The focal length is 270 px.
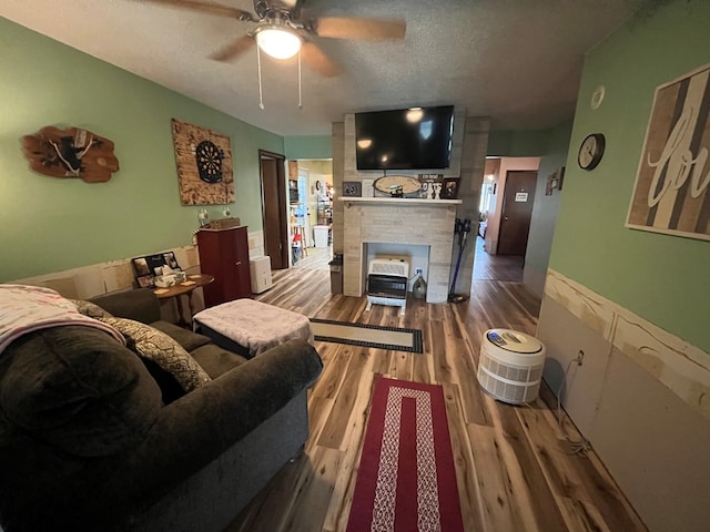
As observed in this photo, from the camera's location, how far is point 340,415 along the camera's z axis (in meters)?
1.79

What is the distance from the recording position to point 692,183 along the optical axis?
1095mm

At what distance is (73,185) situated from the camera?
202cm

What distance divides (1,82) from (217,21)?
1.36 m

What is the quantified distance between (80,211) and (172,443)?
7.17 feet

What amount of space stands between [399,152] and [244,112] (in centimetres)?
199

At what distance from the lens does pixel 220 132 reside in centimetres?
335

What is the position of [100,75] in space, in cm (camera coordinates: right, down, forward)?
(-197, -147, 212)

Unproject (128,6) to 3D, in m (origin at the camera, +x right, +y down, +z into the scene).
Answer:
(-1.26, -1.44, 1.51)

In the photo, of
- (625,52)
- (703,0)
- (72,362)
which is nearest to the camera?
(72,362)

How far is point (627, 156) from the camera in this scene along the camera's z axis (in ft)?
4.77

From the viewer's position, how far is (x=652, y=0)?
1373 millimetres

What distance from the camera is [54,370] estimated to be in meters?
0.67

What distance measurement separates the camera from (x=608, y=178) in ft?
5.20

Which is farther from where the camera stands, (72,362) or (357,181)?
(357,181)

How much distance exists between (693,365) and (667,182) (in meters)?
0.77

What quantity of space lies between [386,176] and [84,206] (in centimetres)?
299

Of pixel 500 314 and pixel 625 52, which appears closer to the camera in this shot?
pixel 625 52

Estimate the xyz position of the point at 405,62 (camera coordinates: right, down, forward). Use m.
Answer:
(0.39, -1.56, 2.10)

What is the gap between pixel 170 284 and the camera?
98.5 inches

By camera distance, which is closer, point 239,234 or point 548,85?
point 548,85

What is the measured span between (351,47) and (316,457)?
2.60 meters

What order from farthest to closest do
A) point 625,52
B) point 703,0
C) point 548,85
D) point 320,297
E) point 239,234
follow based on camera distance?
point 320,297
point 239,234
point 548,85
point 625,52
point 703,0
